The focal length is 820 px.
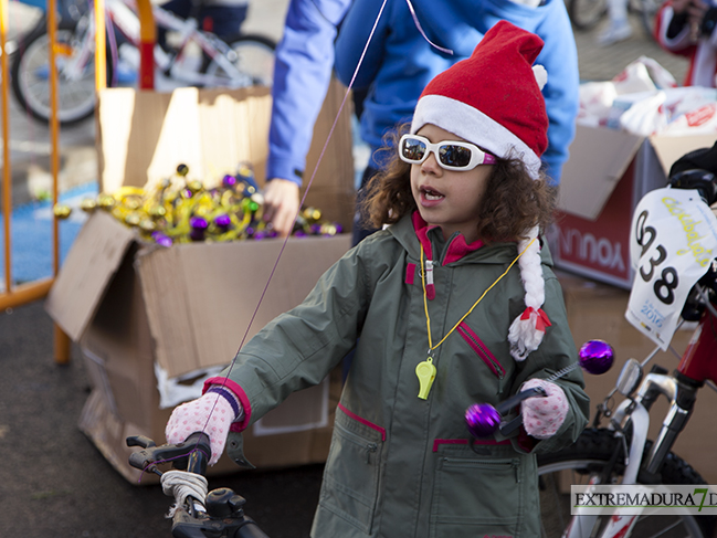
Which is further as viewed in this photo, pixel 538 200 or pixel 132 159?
pixel 132 159

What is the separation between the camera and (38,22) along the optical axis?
7122 mm

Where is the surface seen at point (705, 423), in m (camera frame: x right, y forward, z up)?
(1.21, 2.86, -0.54)

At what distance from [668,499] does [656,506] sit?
0.14 feet

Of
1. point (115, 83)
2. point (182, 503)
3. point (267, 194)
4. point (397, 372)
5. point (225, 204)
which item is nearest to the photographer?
point (182, 503)

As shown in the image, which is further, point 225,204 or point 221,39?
point 221,39

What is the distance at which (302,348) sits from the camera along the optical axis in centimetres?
153

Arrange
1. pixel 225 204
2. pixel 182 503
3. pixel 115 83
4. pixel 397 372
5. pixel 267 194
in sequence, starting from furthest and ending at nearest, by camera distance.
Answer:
pixel 115 83 → pixel 225 204 → pixel 267 194 → pixel 397 372 → pixel 182 503

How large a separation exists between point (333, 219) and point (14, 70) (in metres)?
4.30

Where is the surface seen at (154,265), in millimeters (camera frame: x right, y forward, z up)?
(-663, 2682, 11)

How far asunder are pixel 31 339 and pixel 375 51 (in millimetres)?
2681

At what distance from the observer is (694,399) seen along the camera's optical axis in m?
2.01

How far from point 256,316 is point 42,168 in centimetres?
416

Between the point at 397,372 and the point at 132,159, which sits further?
the point at 132,159

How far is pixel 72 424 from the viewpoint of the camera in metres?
3.30

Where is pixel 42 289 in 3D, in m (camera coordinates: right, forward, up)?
(-1.37, 3.57, -0.09)

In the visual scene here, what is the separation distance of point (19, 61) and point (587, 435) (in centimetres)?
608

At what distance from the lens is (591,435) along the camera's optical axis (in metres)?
2.10

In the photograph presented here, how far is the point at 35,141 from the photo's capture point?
6758mm

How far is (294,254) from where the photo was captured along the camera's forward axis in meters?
2.77

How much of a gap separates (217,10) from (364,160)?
3048 millimetres

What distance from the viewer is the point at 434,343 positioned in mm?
1551

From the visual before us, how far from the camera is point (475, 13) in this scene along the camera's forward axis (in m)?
1.97
